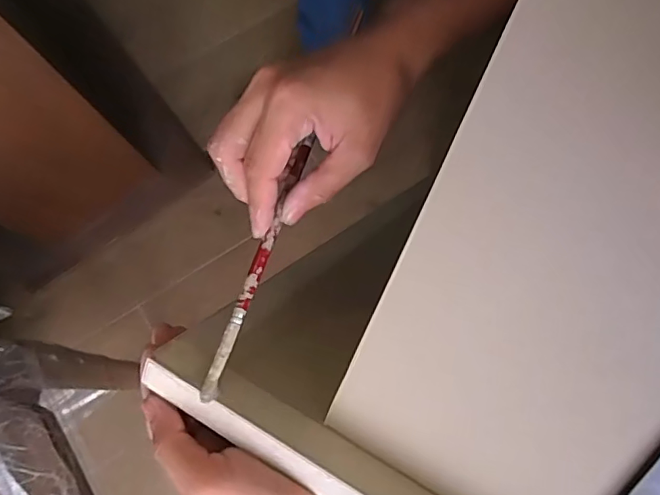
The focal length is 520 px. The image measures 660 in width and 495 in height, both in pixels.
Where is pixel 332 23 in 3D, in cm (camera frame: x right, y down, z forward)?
(0.6, -35.0, 80.7)

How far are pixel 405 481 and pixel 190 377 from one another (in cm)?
13.5

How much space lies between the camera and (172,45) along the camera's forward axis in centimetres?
110.3

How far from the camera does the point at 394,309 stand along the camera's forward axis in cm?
28.5

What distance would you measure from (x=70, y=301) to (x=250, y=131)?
0.75m

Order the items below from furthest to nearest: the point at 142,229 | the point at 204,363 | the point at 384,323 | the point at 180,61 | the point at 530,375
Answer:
the point at 180,61, the point at 142,229, the point at 204,363, the point at 384,323, the point at 530,375

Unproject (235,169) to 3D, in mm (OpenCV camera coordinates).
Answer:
(-55, -46, 310)

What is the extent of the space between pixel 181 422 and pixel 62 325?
0.71 meters

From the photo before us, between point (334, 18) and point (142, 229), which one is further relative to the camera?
point (142, 229)

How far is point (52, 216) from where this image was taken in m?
0.87

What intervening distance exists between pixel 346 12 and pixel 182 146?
406mm

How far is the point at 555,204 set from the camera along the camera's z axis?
9.70 inches

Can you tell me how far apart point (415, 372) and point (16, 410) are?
1.167 feet

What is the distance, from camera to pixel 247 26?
1.13 meters

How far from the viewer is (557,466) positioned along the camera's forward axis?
0.26 meters

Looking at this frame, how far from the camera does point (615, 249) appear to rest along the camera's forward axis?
236 mm

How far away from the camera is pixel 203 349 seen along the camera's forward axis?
330mm

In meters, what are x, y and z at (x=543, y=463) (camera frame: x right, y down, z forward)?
(0.110, 0.111, 0.259)

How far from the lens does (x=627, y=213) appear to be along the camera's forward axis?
0.23 meters

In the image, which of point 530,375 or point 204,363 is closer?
point 530,375

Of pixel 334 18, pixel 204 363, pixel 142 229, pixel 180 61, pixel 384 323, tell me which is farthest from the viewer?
pixel 180 61

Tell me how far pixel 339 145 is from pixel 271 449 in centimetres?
17.6
